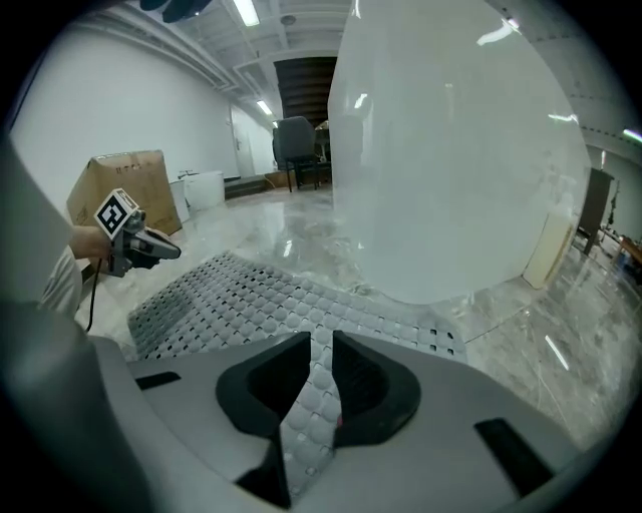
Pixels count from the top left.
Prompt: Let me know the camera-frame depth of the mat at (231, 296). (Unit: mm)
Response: 301 millimeters.

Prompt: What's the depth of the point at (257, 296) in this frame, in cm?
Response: 29.9 centimeters.

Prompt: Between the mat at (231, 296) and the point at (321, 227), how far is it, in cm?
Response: 41.7 centimeters.

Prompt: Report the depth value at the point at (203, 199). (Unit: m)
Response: 1.664 meters.

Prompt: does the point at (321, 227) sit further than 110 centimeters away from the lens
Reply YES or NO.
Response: NO.

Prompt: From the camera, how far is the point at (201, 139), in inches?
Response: 70.3 inches.

